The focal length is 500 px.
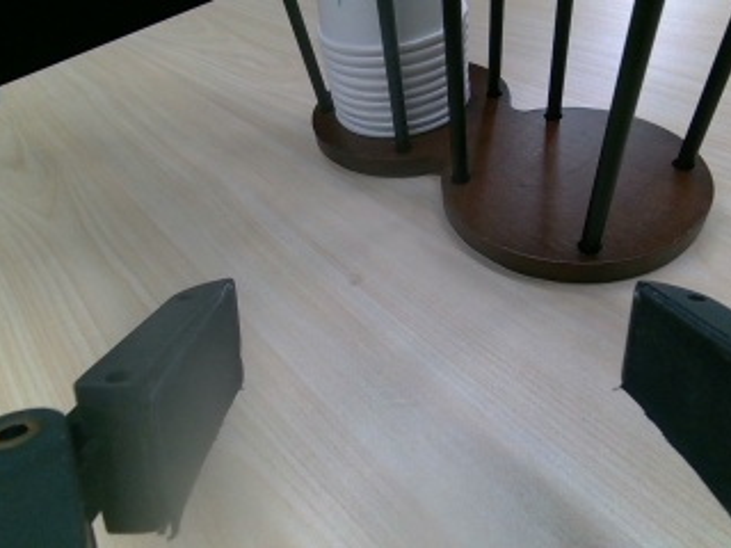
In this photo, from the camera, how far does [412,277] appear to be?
0.196 m

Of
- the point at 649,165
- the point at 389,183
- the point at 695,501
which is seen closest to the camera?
the point at 695,501

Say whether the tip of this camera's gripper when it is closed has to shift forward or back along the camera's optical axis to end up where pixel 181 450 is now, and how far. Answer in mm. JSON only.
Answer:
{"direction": "back", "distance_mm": 37}

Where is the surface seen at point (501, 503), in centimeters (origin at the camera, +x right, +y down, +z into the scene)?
(3.7, 6.2, 13.3)

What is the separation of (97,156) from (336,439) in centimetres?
25.2

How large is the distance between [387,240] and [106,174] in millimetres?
184

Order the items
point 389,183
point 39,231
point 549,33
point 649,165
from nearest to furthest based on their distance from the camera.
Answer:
point 649,165 → point 389,183 → point 39,231 → point 549,33

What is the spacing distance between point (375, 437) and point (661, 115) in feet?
0.706

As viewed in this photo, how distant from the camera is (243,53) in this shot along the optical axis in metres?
0.387

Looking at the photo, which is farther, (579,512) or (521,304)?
(521,304)

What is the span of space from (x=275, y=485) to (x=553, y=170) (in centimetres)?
16.3

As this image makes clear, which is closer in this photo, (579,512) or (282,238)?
(579,512)

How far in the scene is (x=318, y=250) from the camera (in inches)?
8.52

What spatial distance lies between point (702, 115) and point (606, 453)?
130 mm

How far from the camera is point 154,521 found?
7.0cm

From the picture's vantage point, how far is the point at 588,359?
0.517 ft

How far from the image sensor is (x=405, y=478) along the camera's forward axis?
142 millimetres

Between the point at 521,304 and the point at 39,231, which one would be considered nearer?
the point at 521,304

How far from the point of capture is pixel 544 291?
0.589ft

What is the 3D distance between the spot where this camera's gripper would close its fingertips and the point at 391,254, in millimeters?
96

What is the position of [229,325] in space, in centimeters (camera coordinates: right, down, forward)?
(-2.5, 1.0, 9.3)

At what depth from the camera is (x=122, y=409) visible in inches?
2.60

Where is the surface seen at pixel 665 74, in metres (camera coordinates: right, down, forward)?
(0.168, -0.112, 0.268)

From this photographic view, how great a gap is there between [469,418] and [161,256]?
0.158 meters

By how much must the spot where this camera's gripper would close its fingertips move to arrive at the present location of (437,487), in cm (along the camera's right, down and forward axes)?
(0.7, 5.4, 2.7)

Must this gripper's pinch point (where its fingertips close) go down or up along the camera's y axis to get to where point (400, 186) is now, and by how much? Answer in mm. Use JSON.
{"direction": "up", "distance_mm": 49}

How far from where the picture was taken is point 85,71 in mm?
416
